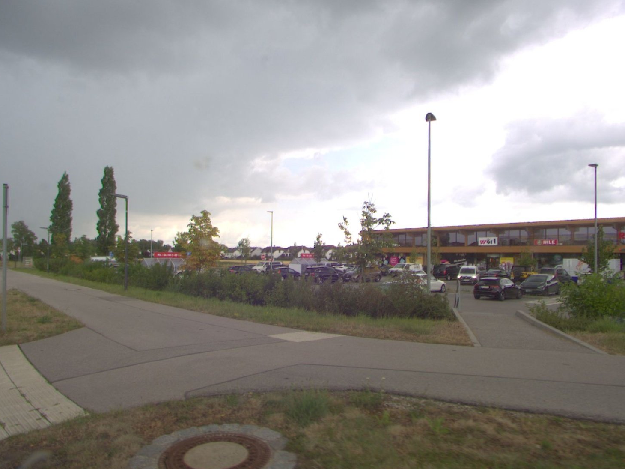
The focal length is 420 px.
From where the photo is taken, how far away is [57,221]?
6964 centimetres

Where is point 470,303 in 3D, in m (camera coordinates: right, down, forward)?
(9.65, 4.03, 25.79)

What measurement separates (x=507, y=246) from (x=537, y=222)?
7398mm

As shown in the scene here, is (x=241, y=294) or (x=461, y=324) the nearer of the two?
(x=461, y=324)

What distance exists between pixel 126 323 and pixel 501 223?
71489mm

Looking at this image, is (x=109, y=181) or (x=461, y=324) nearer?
(x=461, y=324)

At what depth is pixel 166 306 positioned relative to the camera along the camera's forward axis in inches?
492

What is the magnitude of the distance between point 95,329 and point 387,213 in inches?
427

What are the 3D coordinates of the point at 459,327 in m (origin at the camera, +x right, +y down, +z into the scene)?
(3.09, 1.89, 8.83)

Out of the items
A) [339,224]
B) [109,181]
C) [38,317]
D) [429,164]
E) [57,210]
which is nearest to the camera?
[38,317]

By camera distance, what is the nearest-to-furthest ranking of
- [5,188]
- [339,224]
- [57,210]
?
[5,188] < [339,224] < [57,210]

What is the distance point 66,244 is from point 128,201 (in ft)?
156

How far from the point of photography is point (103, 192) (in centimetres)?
7523

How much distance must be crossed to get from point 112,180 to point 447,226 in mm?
61288

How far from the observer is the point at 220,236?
83.6ft

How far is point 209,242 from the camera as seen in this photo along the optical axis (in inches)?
965

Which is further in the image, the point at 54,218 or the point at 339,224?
the point at 54,218

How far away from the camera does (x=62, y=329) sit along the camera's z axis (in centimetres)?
781

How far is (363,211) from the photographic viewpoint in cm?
1549

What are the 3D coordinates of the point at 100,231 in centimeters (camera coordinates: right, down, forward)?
(-3757, -50, 7378)

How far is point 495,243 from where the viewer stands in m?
65.2

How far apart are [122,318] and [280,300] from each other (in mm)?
7053

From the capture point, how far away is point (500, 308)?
2321cm
